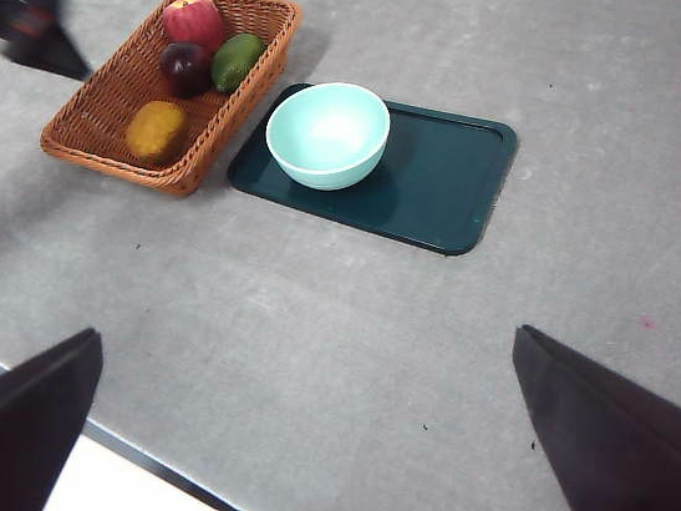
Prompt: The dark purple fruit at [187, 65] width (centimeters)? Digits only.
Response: 5.3

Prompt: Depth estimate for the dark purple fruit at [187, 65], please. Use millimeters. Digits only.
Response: 631

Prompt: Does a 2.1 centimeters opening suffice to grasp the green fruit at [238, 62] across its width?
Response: No.

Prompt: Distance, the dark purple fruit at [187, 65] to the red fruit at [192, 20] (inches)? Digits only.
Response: 2.7

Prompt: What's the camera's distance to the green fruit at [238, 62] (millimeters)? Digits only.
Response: 625

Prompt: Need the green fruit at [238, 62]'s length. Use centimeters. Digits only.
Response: 7.5

